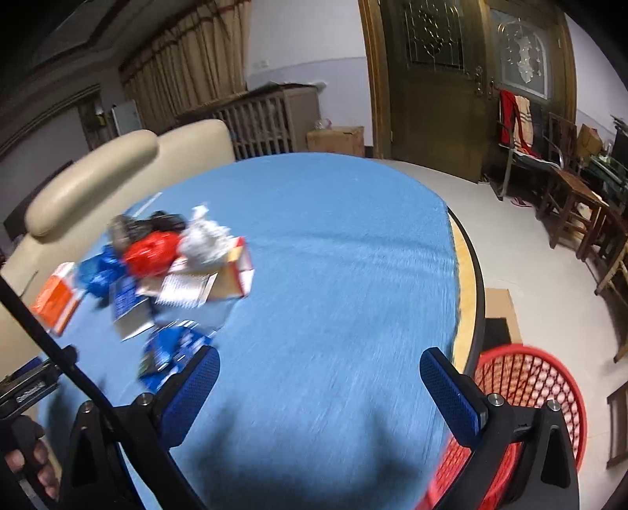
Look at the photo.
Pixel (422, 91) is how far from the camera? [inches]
63.1
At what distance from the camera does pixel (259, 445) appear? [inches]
5.8
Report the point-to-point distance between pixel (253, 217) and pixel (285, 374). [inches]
11.2
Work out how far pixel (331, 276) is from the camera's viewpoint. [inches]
10.5
